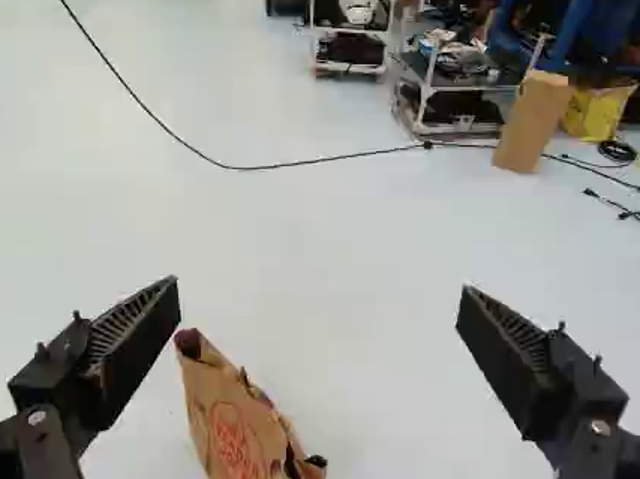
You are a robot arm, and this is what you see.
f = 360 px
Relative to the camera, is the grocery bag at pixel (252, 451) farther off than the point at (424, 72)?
no
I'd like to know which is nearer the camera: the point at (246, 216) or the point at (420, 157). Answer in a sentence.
Of the point at (246, 216) and the point at (420, 157), the lower depth value goes to the point at (246, 216).
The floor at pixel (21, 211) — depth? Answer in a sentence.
In this image, the depth of the floor at pixel (21, 211) is roughly 1.39 m.
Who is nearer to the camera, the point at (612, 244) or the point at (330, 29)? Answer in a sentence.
Checking the point at (612, 244) against the point at (330, 29), the one with less depth is the point at (612, 244).
